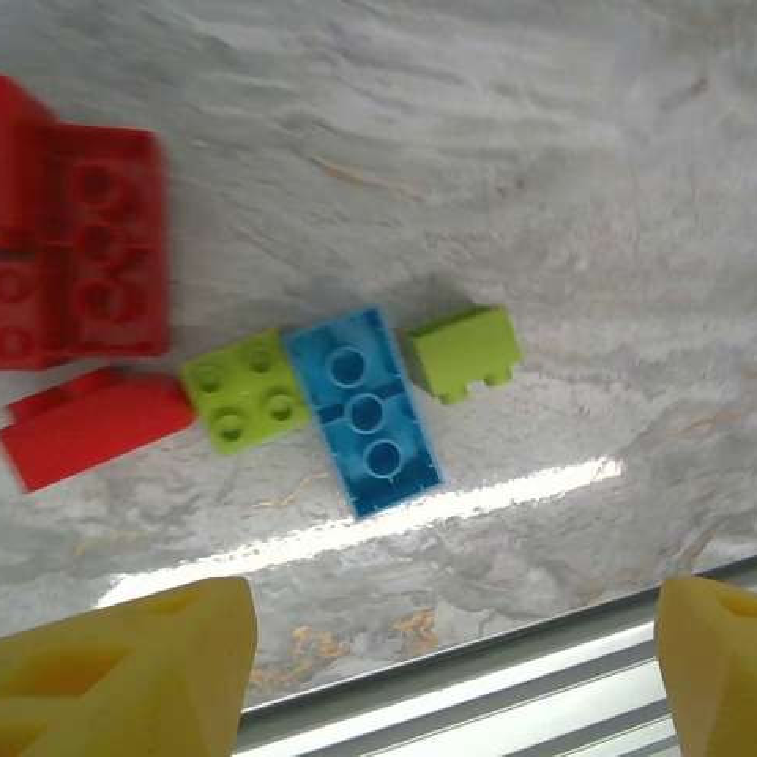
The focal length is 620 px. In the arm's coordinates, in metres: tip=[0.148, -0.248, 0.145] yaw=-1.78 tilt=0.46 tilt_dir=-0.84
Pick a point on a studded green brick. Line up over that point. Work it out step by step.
Studded green brick: pixel (245, 393)
Where the gripper would land: (358, 460)
Error right in the image: about -0.035 m
Error up in the image: about 0.023 m
Image right, in the arm's axes = (cos(yaw), sin(yaw)) = (cos(-1.78), sin(-1.78)) = (-0.208, -0.978)
Image up, in the arm's axes = (-sin(yaw), cos(yaw)) = (0.978, -0.208)
Move = error right * image right + error up * image up = -0.035 * (-0.208, -0.978) + 0.023 * (0.978, -0.208) = (0.030, 0.029) m
Goal = tip + move = (0.148, -0.248) + (0.030, 0.029) = (0.178, -0.219) m
Distance to move = sqrt(0.030^2 + 0.029^2) = 0.042 m
Lined up to begin with (within 0.02 m)? 0.042 >= 0.02, so no
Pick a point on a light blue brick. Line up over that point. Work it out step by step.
Light blue brick: pixel (363, 413)
Where the gripper would land: (358, 460)
Error right in the image: about 0.002 m
Error up in the image: about 0.016 m
Image right, in the arm's axes = (cos(yaw), sin(yaw)) = (cos(-1.78), sin(-1.78)) = (-0.208, -0.978)
Image up, in the arm's axes = (-sin(yaw), cos(yaw)) = (0.978, -0.208)
Move = error right * image right + error up * image up = 0.002 * (-0.208, -0.978) + 0.016 * (0.978, -0.208) = (0.015, -0.005) m
Goal = tip + move = (0.148, -0.248) + (0.015, -0.005) = (0.163, -0.253) m
Distance to move = sqrt(0.015^2 + (-0.005)^2) = 0.016 m
Lined up to begin with (within 0.02 m)? 0.016 < 0.02, so yes
